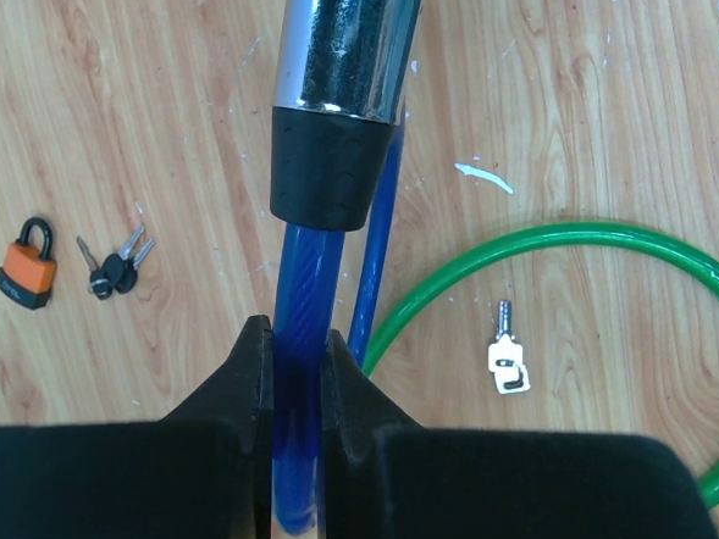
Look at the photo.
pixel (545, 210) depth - 29.1cm.
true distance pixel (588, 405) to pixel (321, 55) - 28.2cm.
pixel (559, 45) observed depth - 27.0cm.
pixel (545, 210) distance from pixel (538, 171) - 2.1cm.
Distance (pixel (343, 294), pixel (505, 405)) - 11.8cm.
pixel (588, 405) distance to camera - 31.0cm.
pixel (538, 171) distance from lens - 28.7cm.
